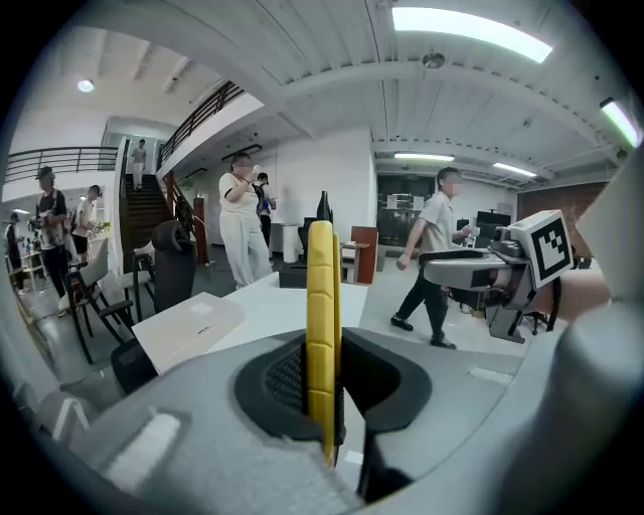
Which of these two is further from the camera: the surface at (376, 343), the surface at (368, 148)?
surface at (368, 148)

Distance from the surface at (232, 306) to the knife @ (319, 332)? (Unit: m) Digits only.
0.53

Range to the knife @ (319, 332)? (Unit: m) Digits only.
0.07

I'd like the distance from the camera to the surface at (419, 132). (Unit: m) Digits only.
2.12

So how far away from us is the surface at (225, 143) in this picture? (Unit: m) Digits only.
2.54

